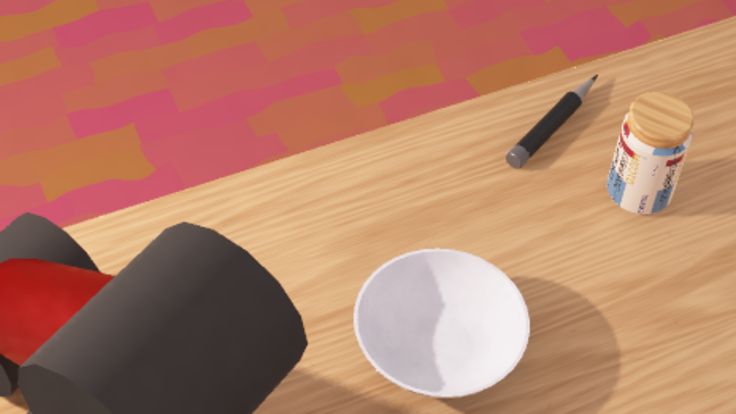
### I'd like the distance from the camera to the bowl seen at [441, 322]. Give it in feet. Tell me briefly.
3.9 feet.

### I'd like the distance from the camera to the jar seen at [651, 153]. Give it in feet. Tell me briefly.
4.0 feet.

### I'd like the distance from the camera to the surface at [649, 134]. Give it in feet. Tell me briefly.
3.9 feet.

### I'd like the distance from the camera to the marker seen at [548, 126]. Give it in feet. Tell me briefly.
4.3 feet.

### I'd like the distance from the camera to the surface at [703, 251]. Give it in feet. Tell me briefly.
4.1 feet.

### I'd like the distance from the camera to the surface at [555, 254]. Give it in feet. Tell me briefly.
4.1 feet.

### how about the surface at [37, 291], is it farther than 6.3 feet from the camera
No.

